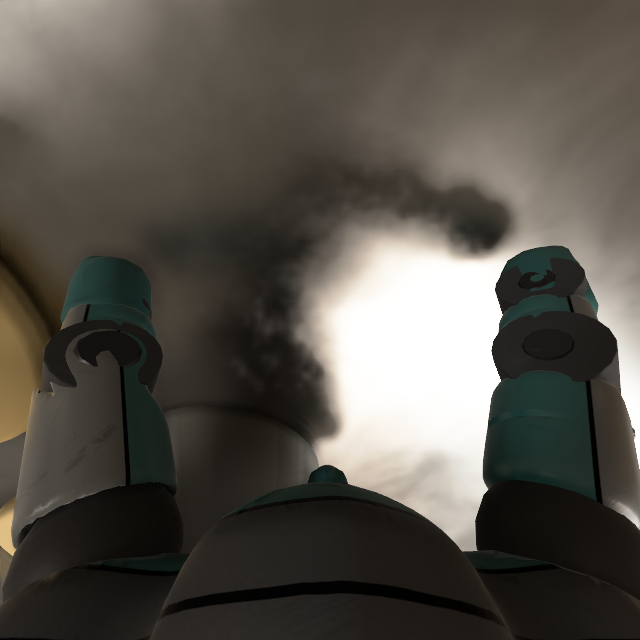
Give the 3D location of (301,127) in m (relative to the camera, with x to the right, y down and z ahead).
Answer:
(-0.006, -0.060, 0.093)

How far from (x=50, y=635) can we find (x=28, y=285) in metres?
0.14

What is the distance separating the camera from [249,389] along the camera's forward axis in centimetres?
15.7

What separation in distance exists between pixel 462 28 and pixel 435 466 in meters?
0.21

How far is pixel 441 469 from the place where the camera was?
0.648ft

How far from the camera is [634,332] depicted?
0.14 meters

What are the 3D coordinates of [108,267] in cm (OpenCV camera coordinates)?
(-6.4, -1.6, 9.0)

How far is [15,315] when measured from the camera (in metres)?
0.12

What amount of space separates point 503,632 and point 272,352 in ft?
0.40

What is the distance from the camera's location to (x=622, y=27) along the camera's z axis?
80 mm

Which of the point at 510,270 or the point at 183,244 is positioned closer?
the point at 510,270

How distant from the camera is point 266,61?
84 millimetres

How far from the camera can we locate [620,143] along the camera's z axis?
0.312 ft

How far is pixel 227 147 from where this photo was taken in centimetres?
9.6

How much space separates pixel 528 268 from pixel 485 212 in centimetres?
3.0

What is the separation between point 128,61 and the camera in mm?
84

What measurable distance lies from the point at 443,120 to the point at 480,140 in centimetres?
1.4

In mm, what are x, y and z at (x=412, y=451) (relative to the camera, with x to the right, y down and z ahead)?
(58, 83, 187)

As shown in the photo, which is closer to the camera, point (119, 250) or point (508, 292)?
point (508, 292)

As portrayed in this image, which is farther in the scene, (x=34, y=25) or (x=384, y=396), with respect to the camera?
(x=384, y=396)

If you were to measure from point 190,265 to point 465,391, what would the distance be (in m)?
0.15

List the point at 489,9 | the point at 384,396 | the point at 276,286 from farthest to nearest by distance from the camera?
the point at 384,396 → the point at 276,286 → the point at 489,9

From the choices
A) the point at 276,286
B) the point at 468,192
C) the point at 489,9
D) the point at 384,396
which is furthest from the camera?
the point at 384,396
